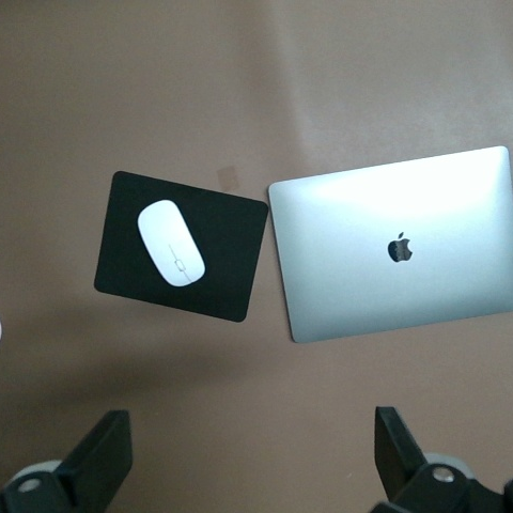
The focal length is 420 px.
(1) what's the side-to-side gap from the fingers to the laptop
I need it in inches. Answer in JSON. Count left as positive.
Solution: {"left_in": -6.5}
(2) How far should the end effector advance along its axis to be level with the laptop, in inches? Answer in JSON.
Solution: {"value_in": 14.5}
